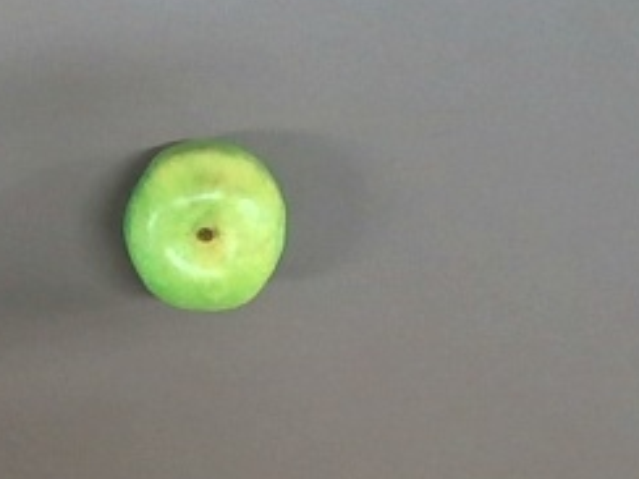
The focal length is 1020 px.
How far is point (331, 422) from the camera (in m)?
0.558
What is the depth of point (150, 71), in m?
0.499
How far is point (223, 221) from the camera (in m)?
0.455
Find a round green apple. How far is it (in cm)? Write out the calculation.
Pixel: (205, 208)
Opposite edges: (167, 303), (243, 150)
Apparent size = √((243 - 167)² + (303 - 150)²) = 171 px
True size ≈ 7.8 cm
Distance from the camera = focal length · true size / apparent size = 1020 · 7.8 / 171 = 46.5 cm
